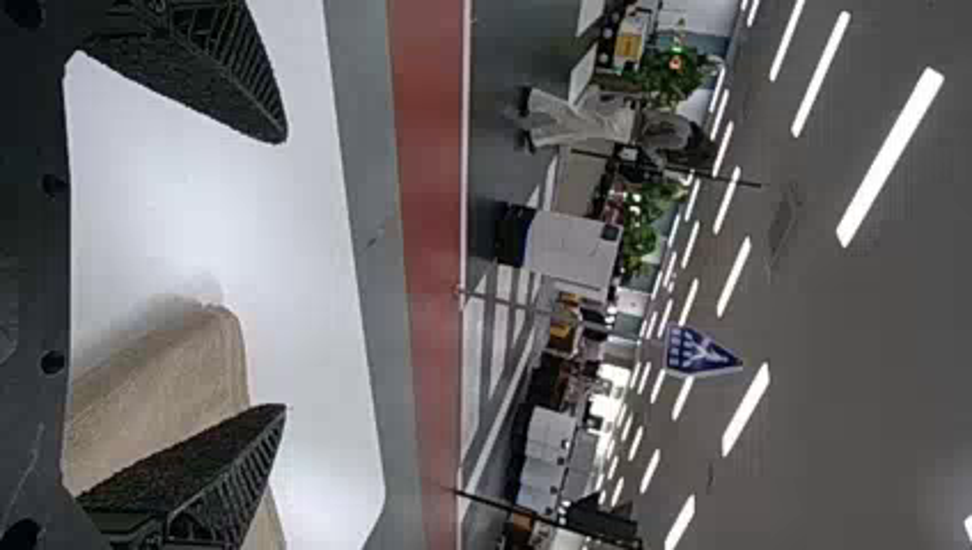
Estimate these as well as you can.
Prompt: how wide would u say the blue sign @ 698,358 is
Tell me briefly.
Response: The blue sign @ 698,358 is approximately 40.7 cm in width.

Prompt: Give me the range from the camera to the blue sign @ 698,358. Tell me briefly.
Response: The blue sign @ 698,358 appears at a camera distance of 318.0 cm.

